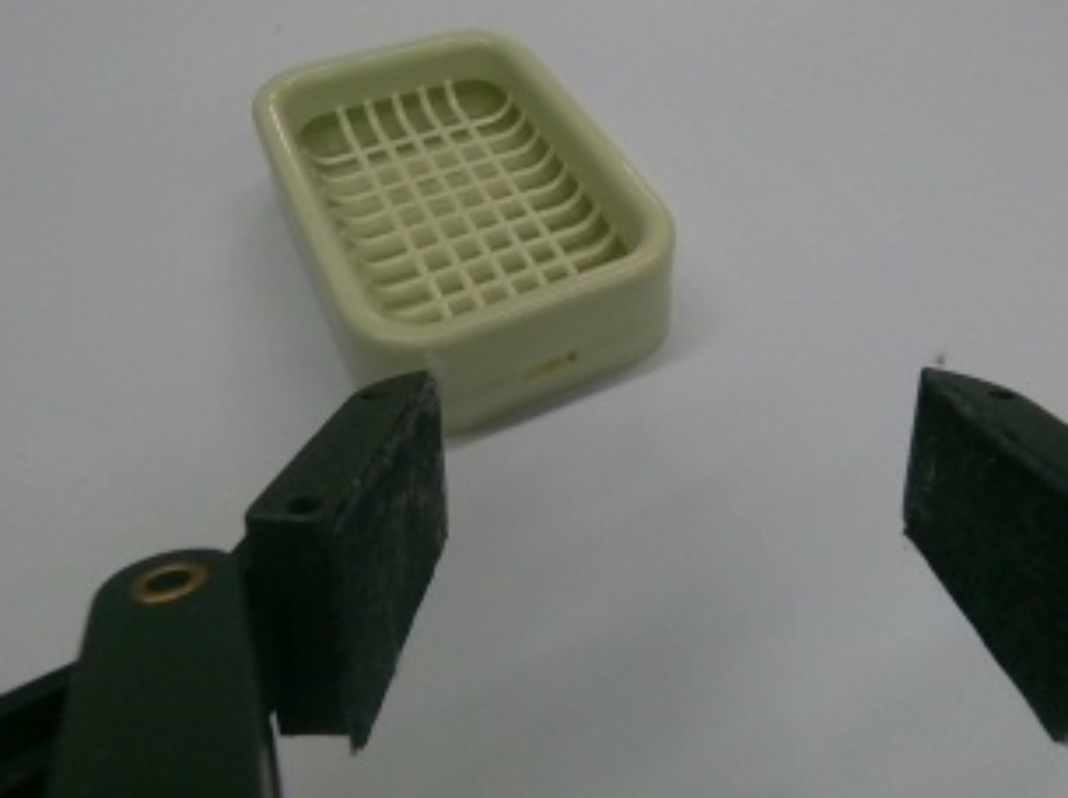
The slotted basket located at (481, 225) width? Answer: 8.5 cm
